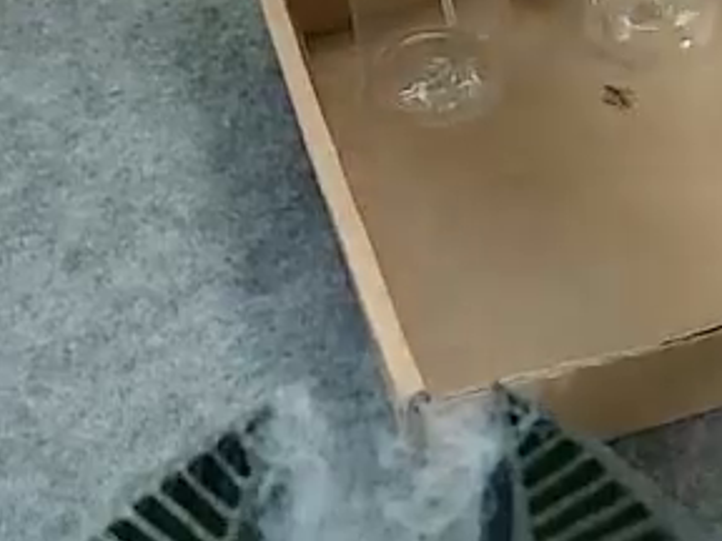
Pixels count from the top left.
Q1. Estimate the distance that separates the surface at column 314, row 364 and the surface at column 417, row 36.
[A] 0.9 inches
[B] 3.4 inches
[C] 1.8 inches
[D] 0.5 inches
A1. [B]

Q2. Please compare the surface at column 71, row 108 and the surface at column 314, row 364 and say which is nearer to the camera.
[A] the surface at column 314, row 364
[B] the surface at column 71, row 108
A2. [A]

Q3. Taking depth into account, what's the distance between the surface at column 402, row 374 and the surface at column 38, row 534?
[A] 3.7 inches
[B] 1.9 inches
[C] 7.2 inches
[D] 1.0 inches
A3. [A]

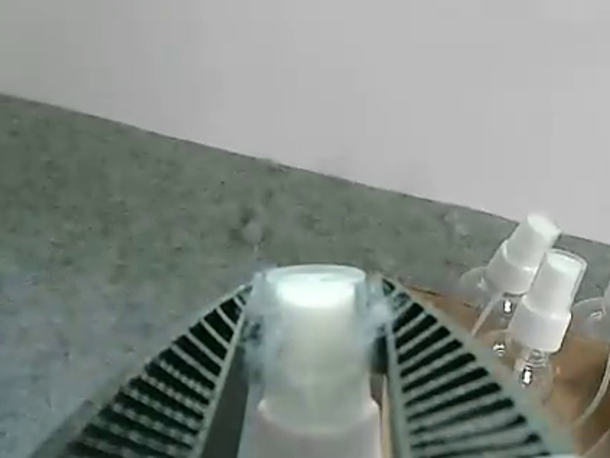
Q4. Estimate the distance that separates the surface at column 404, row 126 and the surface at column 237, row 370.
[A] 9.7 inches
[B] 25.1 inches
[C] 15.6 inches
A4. [C]

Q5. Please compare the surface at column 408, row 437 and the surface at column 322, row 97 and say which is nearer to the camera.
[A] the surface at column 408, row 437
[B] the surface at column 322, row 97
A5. [A]

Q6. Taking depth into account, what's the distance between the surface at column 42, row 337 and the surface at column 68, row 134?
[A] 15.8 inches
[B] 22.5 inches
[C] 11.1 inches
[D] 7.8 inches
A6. [D]

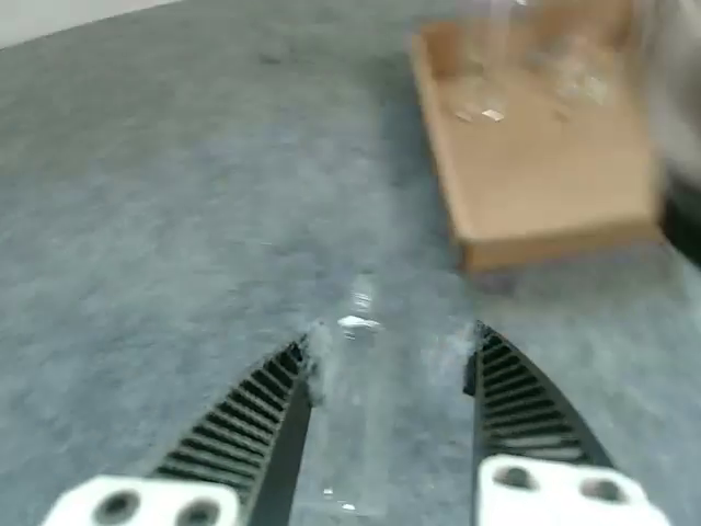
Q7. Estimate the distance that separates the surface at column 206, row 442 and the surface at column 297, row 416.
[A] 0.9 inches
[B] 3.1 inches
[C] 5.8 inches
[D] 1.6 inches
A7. [A]

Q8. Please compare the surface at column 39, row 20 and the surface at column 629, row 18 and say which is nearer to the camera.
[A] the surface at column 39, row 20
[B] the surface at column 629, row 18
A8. [B]

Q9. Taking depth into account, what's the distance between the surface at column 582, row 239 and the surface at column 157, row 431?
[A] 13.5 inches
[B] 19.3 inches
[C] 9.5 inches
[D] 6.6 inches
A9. [C]

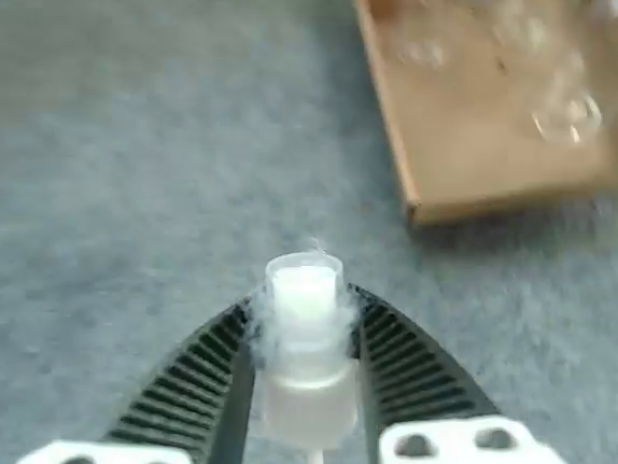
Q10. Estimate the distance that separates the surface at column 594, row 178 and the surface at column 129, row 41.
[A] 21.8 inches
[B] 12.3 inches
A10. [B]

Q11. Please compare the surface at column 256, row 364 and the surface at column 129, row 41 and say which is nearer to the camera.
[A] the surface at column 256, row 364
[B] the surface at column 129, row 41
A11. [A]

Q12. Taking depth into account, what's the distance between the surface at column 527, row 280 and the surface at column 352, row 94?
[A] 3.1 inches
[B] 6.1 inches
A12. [B]

